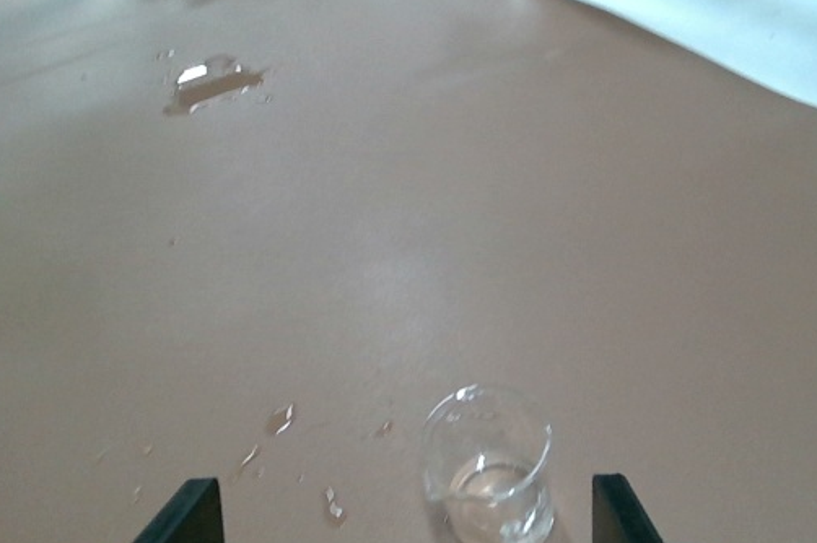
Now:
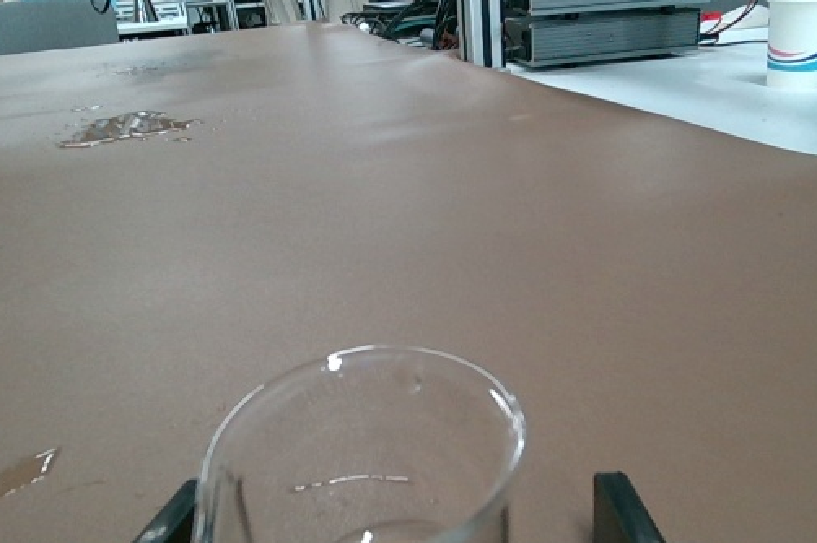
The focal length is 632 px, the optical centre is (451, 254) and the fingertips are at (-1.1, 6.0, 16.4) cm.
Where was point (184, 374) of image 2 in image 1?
[346, 348]
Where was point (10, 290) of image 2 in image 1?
[204, 282]
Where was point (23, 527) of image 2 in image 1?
[296, 451]
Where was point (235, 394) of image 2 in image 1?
[382, 364]
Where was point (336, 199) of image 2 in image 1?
[409, 172]
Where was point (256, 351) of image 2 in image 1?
[386, 329]
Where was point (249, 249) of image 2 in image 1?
[356, 233]
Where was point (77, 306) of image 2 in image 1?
[255, 295]
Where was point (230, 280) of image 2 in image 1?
[351, 265]
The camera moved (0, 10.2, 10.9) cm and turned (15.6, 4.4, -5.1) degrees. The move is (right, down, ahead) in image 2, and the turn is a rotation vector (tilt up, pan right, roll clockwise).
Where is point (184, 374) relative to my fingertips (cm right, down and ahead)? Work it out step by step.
Match in image 1: (346, 348)
Lens distortion: small
Corrected for the turn = (346, 348) rotated by (-15.6, -4.4, 5.1) degrees = (267, 526)
Shift in y = 526 - 374 = 152 px
Pixels from centre = 526 - 254 = 272 px
Depth = (focal length * move down - pixels from centre * move ahead) / shift = (632 * 10.2 - 272 * 10.9) / 152 = (6446.4 - 2964.8) / 152 = 3481.6 / 152 = 22.9 cm
Right of the camera = (x - centre x) * depth / focal length = (184 - 451) * 22.9 / 632 = -9.7 cm
Down from the camera = (y - centre y) * depth / focal length = (374 - 254) * 22.9 / 632 = 4.3 cm
Offset = (right, down, depth) - fingertips = (-9.7, 4.3, 22.9) - (-1.1, 6.0, 16.4) = (-8.6, -1.7, 6.5) cm
Between the fingers? no
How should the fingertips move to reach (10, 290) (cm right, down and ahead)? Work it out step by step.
Match in image 1: (204, 282)
Lens distortion: small
Corrected for the turn = (204, 282) rotated by (-15.6, -4.4, 5.1) degrees = (123, 438)
Shift in y = 438 - 290 = 148 px
Pixels from centre = 438 - 254 = 184 px
Depth = (focal length * move down - pixels from centre * move ahead) / shift = (632 * 10.2 - 184 * 10.9) / 148 = (6446.4 - 2005.6) / 148 = 4440.8 / 148 = 30.0 cm
Right of the camera: about -21.2 cm
Down from the camera: about 1.7 cm
Offset = (right, down, depth) - fingertips = (-21.2, 1.7, 30.0) - (-1.1, 6.0, 16.4) = (-20.1, -4.3, 13.6) cm
Between the fingers? no
